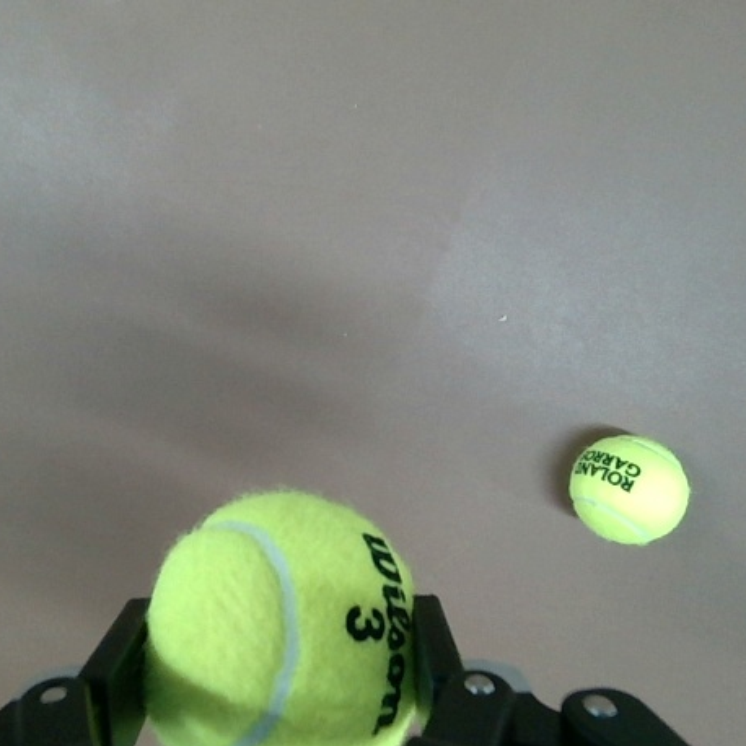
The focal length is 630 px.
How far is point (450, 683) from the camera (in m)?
0.11
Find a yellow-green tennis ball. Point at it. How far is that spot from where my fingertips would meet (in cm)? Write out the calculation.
Where the fingertips would meet: pixel (282, 623), depth: about 16.4 cm
Yellow-green tennis ball: pixel (631, 489), depth: about 36.9 cm
Ahead = object depth - fingertip depth = 36.9 - 16.4 = 20.5 cm
Right of the fingertips: about 19.1 cm
Down from the fingertips: about -0.3 cm
Straight-line distance = sqrt(ahead^2 + right^2 + down^2) = sqrt(20.5^2 + 19.1^2 + (-0.3)^2) = 28.0 cm
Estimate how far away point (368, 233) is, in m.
0.43
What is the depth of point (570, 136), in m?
0.40
